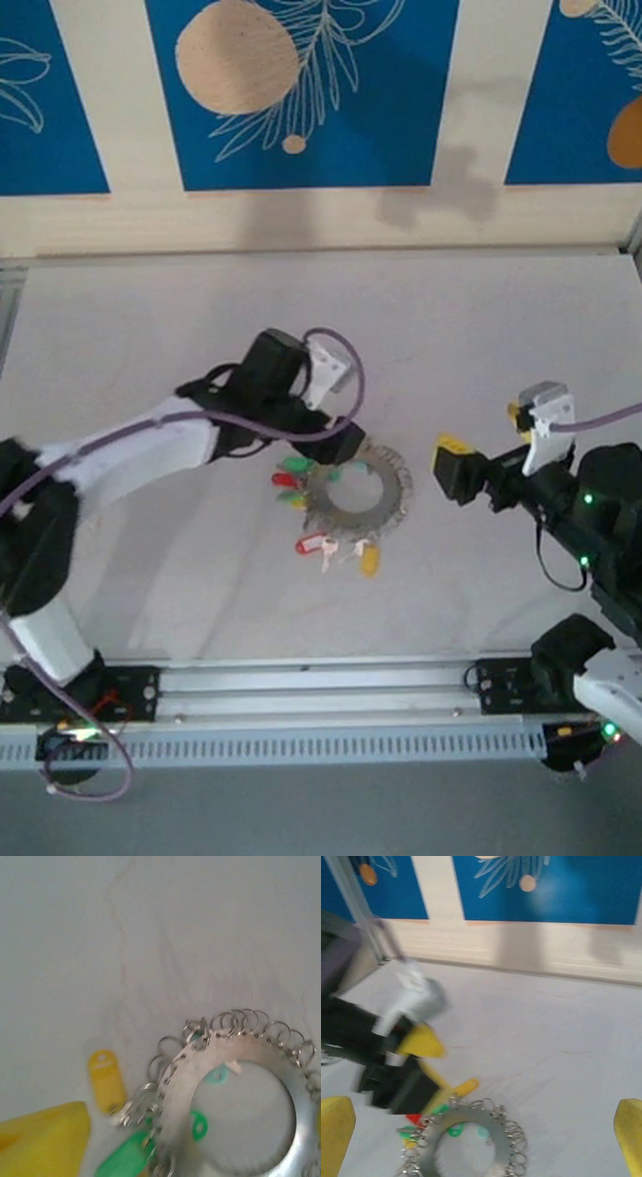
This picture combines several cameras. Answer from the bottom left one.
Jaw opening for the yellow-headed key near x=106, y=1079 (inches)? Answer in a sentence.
Measured across, the yellow-headed key near x=106, y=1079 comes to 0.8 inches.

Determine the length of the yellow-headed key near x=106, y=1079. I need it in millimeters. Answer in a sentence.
From one end to the other, the yellow-headed key near x=106, y=1079 is roughly 48 millimeters.

